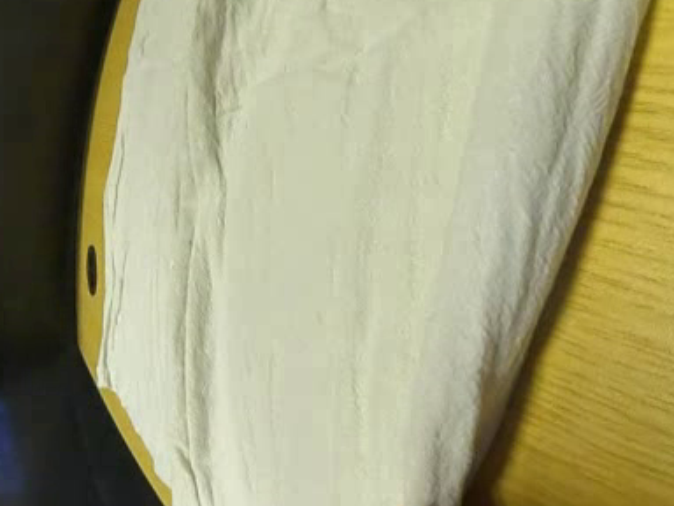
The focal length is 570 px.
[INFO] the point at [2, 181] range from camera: 0.555 m.
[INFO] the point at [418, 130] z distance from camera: 0.144 m.
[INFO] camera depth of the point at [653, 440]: 0.091 m.
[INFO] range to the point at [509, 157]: 0.111 m.
